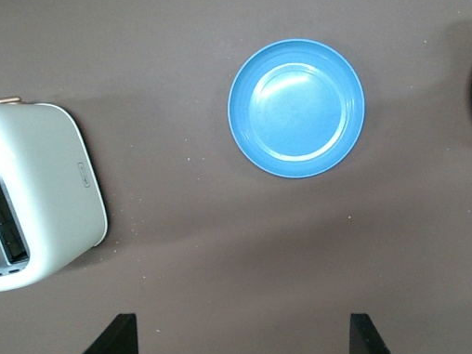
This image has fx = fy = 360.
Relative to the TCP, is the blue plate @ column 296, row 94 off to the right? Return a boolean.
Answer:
true
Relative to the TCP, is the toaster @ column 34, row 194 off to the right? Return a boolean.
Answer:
false
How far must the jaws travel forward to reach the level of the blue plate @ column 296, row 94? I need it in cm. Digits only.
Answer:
38.6
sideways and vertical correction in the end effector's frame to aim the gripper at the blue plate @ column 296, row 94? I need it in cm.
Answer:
right: 5.3, up: 16.2
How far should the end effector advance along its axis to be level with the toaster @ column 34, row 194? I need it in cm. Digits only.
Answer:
25.5
